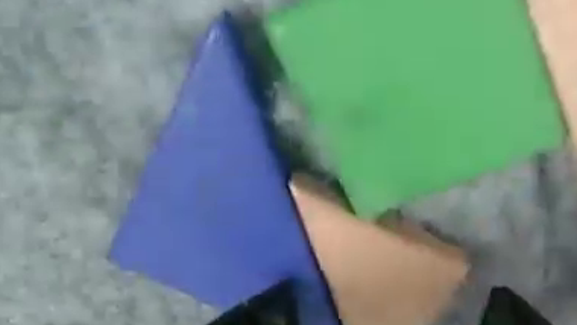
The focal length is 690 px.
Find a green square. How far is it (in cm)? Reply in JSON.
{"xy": [415, 61], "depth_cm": 9.9}
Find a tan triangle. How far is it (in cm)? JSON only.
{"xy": [394, 277], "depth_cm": 12.0}
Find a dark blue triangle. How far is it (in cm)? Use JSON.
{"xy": [211, 228], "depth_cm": 11.8}
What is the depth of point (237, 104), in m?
0.107
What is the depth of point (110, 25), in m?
0.110
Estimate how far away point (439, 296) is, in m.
0.122
